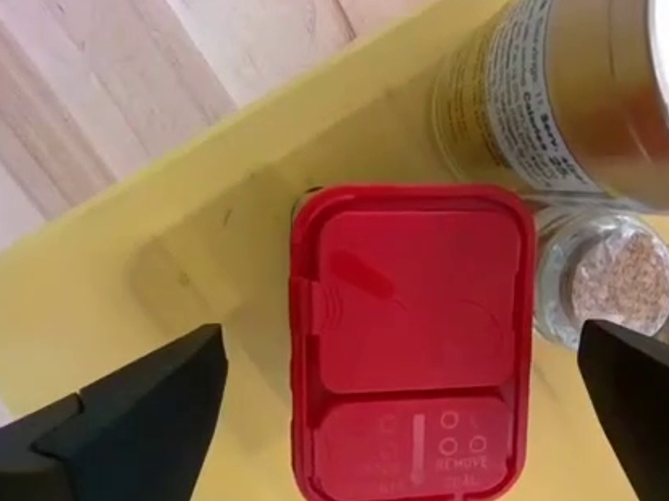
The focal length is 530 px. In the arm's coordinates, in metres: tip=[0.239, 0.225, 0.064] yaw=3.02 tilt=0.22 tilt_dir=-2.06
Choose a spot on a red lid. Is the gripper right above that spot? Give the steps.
Red lid: at (409, 354)
Where the gripper would land: (417, 352)
Offset right in the image ≈ -0.003 m
Offset up in the image ≈ 0.003 m
Image right, in the arm's axes = (cos(yaw), sin(yaw)) = (cos(3.02), sin(3.02)) = (-0.993, 0.121)
Image up, in the arm's axes = (-sin(yaw), cos(yaw)) = (-0.121, -0.993)
Move = offset right × image right + offset up × image up = -0.003 × (-0.993, 0.121) + 0.003 × (-0.121, -0.993) = (0.003, -0.003) m
Goal = tip + move = (0.239, 0.225) + (0.003, -0.003) = (0.242, 0.222) m
Length of the move = √(0.003² + (-0.003)²) = 0.004 m
Lined up (within 0.02 m)? 0.004 < 0.02, so yes
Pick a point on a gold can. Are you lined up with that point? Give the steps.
Gold can: at (661, 86)
Where the gripper would land: (417, 352)
Offset right in the image ≈ 0.026 m
Offset up in the image ≈ 0.046 m
Image right, in the arm's axes = (cos(yaw), sin(yaw)) = (cos(3.02), sin(3.02)) = (-0.993, 0.121)
Image up, in the arm's axes = (-sin(yaw), cos(yaw)) = (-0.121, -0.993)
Move = offset right × image right + offset up × image up = 0.026 × (-0.993, 0.121) + 0.046 × (-0.121, -0.993) = (-0.031, -0.043) m
Goal = tip + move = (0.239, 0.225) + (-0.031, -0.043) = (0.208, 0.182) m
Length of the move = √((-0.031)² + (-0.043)²) = 0.053 m
Lined up (within 0.02 m)? 0.053 ≥ 0.02, so no
